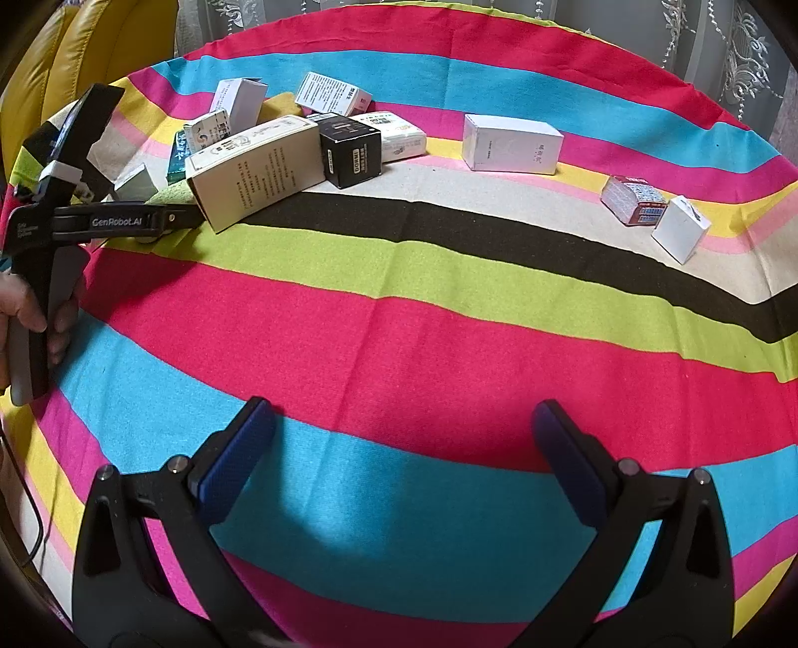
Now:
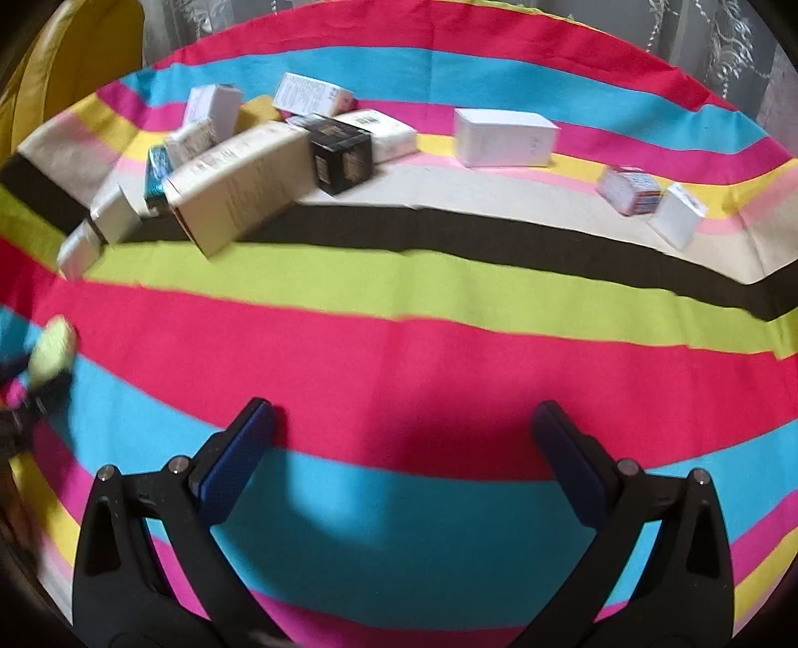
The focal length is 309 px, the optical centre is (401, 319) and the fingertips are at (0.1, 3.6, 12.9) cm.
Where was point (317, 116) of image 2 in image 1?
[334, 115]
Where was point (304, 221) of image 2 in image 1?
[309, 207]
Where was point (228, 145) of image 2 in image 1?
[247, 133]
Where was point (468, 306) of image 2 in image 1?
[451, 293]
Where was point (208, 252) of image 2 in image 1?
[217, 229]
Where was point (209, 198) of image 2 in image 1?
[223, 179]
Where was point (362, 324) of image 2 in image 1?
[348, 300]
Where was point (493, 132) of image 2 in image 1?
[499, 137]
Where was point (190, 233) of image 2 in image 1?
[203, 209]
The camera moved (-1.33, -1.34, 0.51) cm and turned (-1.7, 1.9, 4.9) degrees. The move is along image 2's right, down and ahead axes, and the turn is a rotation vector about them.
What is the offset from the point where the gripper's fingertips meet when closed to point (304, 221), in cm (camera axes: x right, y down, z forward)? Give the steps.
Match in image 1: (309, 207)
Lens distortion: too large to triangulate
Depth by eye ≈ 20.1 cm
Right of the camera ≈ -6.8 cm
Down from the camera ≈ -6.9 cm
From the fingertips = (right, down, depth) − fingertips = (-6.8, -6.9, 20.1) − (0.1, 3.6, 12.9) = (-6.9, -10.5, 7.2) cm
Is that point where the fingertips would close? no
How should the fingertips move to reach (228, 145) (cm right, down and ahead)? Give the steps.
Match in image 1: (247, 133)
Lens distortion: too large to triangulate
Depth by eye ≈ 17.9 cm
Right of the camera ≈ -13.1 cm
Down from the camera ≈ -13.2 cm
From the fingertips = (right, down, depth) − fingertips = (-13.1, -13.2, 17.9) − (0.1, 3.6, 12.9) = (-13.2, -16.8, 5.0) cm
Is that point where the fingertips would close? no
